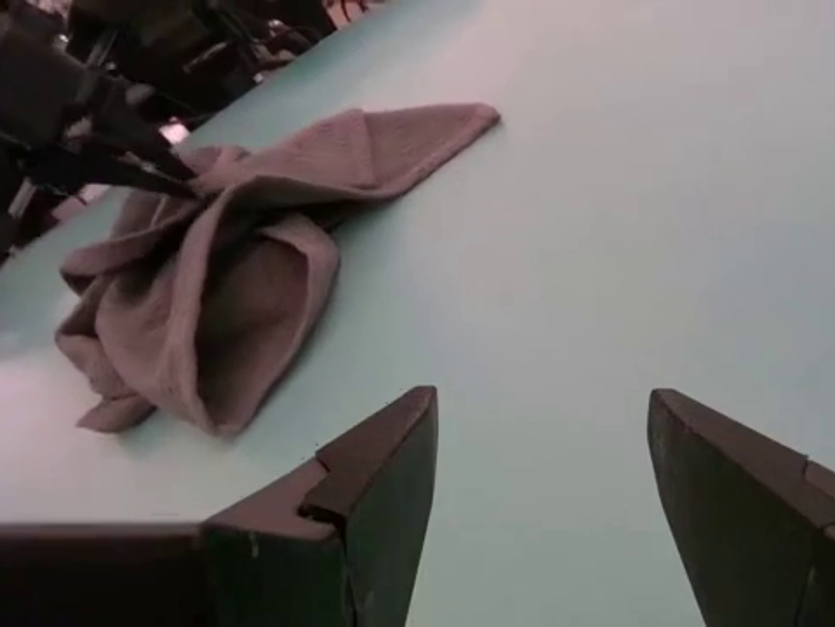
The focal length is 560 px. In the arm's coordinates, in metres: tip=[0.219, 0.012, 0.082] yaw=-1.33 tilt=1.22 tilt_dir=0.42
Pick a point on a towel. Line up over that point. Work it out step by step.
Towel: pixel (225, 262)
Going straight down, the gripper lands at: (671, 596)
Error right in the picture: about -0.218 m
Error up in the picture: about 0.220 m
Picture right, in the arm's axes = (cos(yaw), sin(yaw)) = (cos(-1.33), sin(-1.33)) = (0.238, -0.971)
Picture up, in the arm's axes = (-sin(yaw), cos(yaw)) = (0.971, 0.238)
Move = error right * picture right + error up * picture up = -0.218 * (0.238, -0.971) + 0.220 * (0.971, 0.238) = (0.162, 0.264) m
New position = tip + move = (0.219, 0.012) + (0.162, 0.264) = (0.381, 0.276) m
Length of the move = sqrt(0.162^2 + 0.264^2) = 0.310 m
Lined up before the move (within 0.02 m)? 0.310 >= 0.02, so no
